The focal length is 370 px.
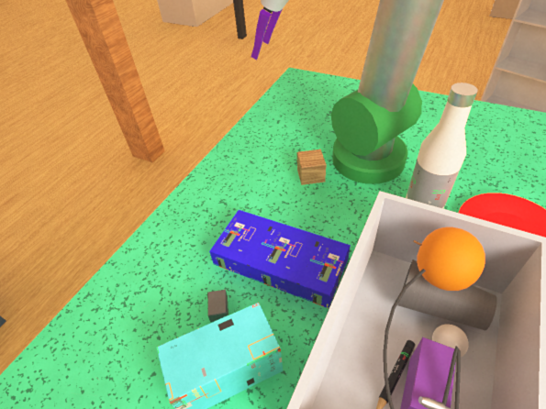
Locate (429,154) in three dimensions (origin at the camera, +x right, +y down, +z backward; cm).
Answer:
(21.5, -6.9, -50.9)

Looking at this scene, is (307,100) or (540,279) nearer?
(540,279)

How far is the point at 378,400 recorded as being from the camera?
0.422 metres

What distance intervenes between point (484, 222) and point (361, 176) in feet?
0.810

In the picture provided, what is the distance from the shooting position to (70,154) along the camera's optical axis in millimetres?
1894

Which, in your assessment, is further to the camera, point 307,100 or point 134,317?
point 307,100

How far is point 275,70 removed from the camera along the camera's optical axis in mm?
2385

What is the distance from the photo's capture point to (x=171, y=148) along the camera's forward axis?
188.1cm

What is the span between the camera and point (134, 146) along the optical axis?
1.775 m

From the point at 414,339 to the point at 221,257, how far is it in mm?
284

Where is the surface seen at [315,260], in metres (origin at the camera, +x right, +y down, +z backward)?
(0.060, 0.080, -0.525)

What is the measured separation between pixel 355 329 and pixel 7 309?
1.337 m

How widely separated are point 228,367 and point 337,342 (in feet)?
0.506

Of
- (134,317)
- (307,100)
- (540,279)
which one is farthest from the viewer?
(307,100)

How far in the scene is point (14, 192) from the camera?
1.720 meters

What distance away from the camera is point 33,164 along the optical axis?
1.854 m

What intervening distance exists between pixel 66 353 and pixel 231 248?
0.258 metres

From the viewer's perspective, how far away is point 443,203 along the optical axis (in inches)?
22.22

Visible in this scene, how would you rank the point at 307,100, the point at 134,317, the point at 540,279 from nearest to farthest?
the point at 540,279
the point at 134,317
the point at 307,100

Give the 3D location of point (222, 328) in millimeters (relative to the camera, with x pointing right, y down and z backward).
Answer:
(-59, 144, -426)

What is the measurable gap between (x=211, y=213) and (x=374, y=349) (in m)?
0.344

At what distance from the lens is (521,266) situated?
1.514 ft
